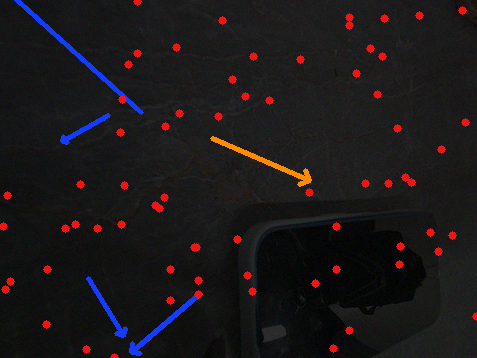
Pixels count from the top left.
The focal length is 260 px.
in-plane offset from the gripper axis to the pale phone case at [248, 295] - left: 0 cm; up: 1 cm
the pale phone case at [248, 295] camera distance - 10 cm
